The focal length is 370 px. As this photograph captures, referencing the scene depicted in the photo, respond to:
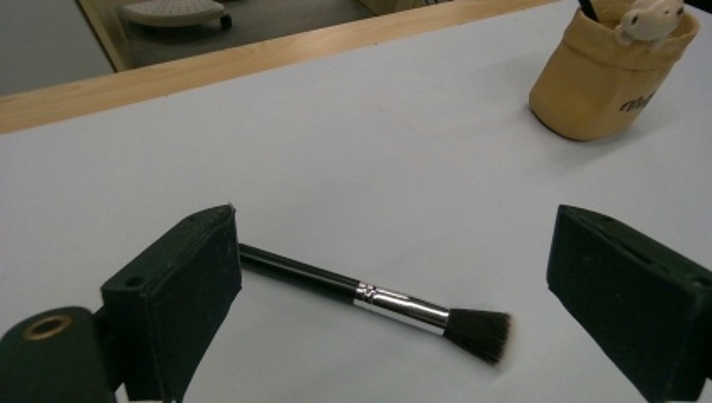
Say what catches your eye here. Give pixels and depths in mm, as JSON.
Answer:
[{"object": "makeup brush", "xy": [378, 298], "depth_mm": 182}]

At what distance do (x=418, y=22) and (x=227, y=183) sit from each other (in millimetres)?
330

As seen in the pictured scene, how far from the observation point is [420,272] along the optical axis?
20.2 cm

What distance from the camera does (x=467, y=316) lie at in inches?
6.73

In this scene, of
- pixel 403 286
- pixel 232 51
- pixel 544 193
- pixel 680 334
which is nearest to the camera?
pixel 680 334

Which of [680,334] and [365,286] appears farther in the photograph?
[365,286]

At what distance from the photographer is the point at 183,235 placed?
0.078 metres

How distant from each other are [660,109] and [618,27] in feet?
0.435

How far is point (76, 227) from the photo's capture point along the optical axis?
0.712ft

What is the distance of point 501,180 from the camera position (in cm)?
24.8

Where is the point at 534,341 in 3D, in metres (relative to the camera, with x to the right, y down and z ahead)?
(0.088, 0.069, 0.178)

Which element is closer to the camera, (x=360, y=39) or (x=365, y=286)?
(x=365, y=286)

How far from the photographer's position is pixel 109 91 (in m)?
0.340

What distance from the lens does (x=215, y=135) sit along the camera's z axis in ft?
0.894

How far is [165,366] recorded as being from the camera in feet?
0.212

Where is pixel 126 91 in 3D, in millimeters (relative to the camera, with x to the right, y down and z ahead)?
(-216, -103, 340)

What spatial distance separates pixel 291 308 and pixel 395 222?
0.080 meters

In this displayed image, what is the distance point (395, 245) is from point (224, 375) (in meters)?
0.110
